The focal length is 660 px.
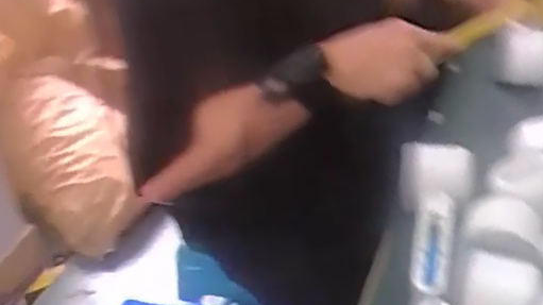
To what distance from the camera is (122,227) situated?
59.74 inches

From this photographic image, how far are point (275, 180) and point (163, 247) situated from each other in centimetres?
71.7

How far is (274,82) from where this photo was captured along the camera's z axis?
24.57 inches

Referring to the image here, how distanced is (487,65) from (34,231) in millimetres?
1139

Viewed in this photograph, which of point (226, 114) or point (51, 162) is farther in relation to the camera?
point (51, 162)

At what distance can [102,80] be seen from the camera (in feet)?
5.765

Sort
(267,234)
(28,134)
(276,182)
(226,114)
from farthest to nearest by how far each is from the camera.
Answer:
(28,134)
(267,234)
(276,182)
(226,114)

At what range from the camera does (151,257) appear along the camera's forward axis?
4.916 ft

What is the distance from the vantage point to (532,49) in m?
0.718

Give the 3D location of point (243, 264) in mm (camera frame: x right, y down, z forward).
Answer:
(-42, 168, 993)

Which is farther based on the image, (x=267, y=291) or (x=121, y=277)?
(x=121, y=277)

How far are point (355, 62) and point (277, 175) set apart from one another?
22.2cm

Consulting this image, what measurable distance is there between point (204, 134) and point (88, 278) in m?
1.036

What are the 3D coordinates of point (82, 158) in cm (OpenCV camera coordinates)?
(-43.5, 1.5, 151.0)

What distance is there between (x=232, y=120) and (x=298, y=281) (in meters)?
0.447

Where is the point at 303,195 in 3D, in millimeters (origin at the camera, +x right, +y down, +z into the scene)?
(42, 56, 868)

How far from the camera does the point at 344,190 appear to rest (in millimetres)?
859

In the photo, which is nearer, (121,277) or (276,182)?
(276,182)

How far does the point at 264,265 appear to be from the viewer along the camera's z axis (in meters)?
0.990

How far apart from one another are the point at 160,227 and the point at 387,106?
89.1 centimetres

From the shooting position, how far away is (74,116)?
154.6 cm

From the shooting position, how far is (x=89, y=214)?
5.002 feet

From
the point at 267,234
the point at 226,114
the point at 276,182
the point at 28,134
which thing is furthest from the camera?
the point at 28,134
